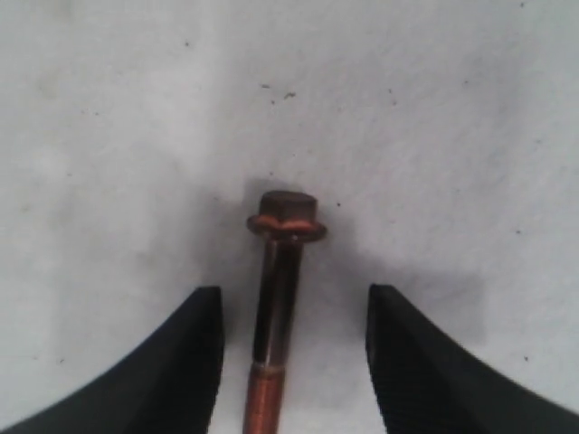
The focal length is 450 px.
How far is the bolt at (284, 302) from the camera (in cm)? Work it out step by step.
Actual size ≈ 5.7 cm
Edges: (283, 397), (287, 191)
Apparent size = √((287 − 283)² + (397 − 191)²) = 206 px
Depth = focal length × actual size / apparent size = 450 × 5.7 / 206 = 12.5 cm
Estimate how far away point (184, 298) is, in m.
0.125
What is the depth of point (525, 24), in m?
0.119
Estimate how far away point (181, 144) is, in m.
0.119
